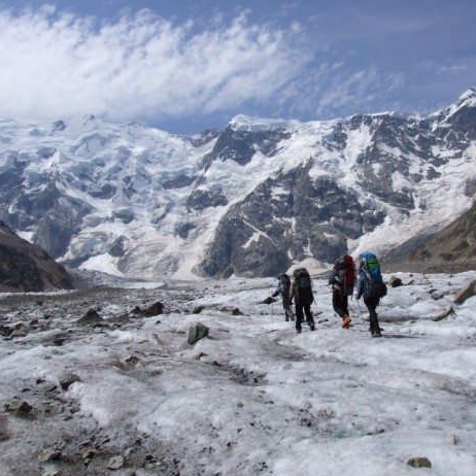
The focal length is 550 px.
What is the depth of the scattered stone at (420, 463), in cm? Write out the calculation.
Endpoints: (406, 462), (431, 462)
Physical size ≈ 33.8 cm
Size in pixels = 431 - 406 = 25 px
Depth = focal length * physical size / size in pixels = 550 * 33.8 / 25 = 743.6 cm
